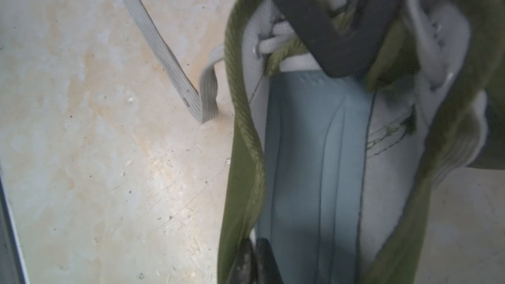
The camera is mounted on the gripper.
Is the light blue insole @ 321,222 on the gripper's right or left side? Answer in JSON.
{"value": "right"}
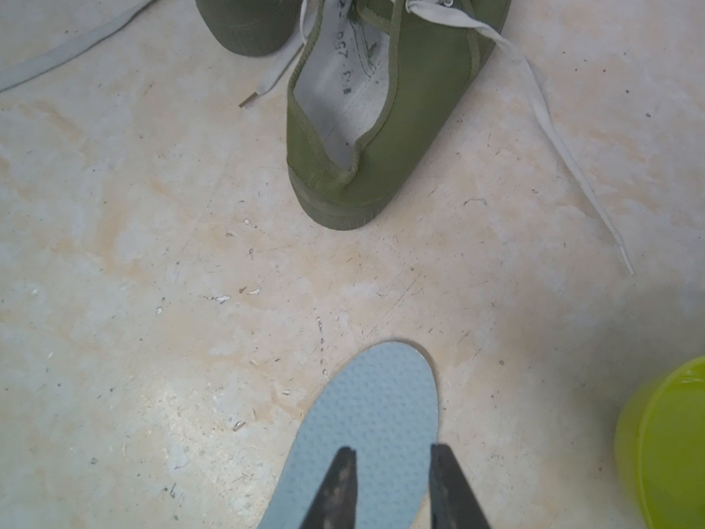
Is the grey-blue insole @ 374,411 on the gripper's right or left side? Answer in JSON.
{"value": "left"}
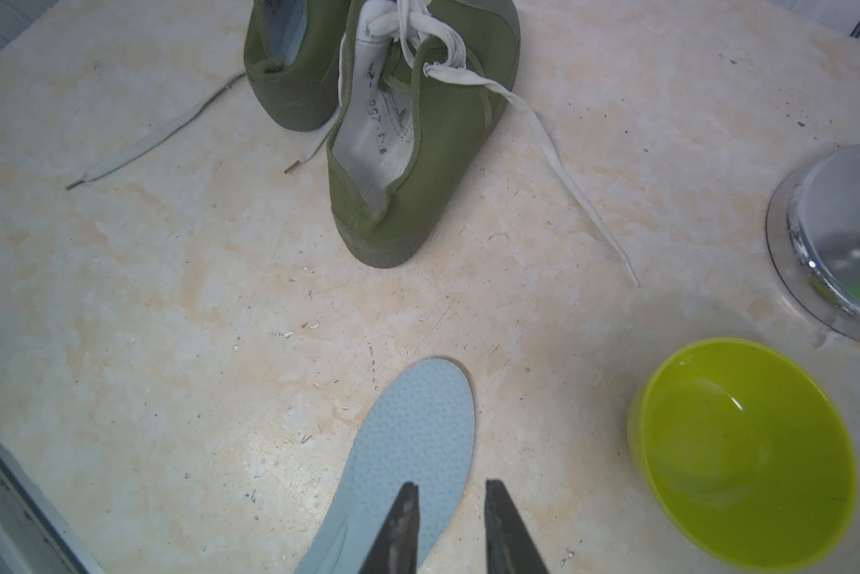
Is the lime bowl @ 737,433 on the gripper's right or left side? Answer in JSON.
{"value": "right"}
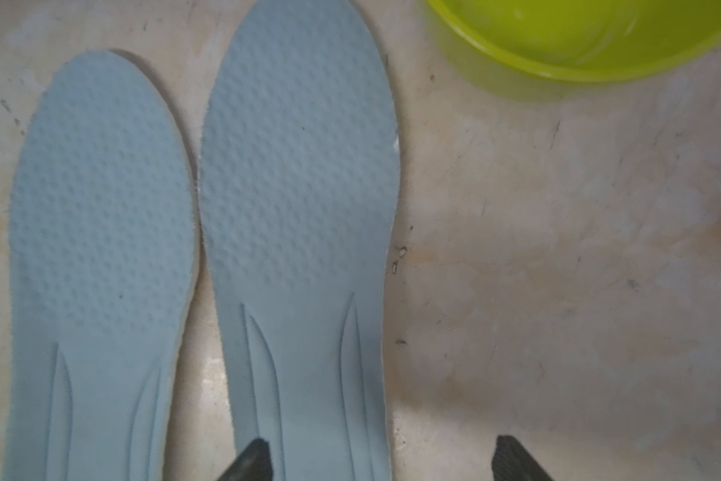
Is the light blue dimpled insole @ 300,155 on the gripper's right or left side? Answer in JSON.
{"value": "left"}
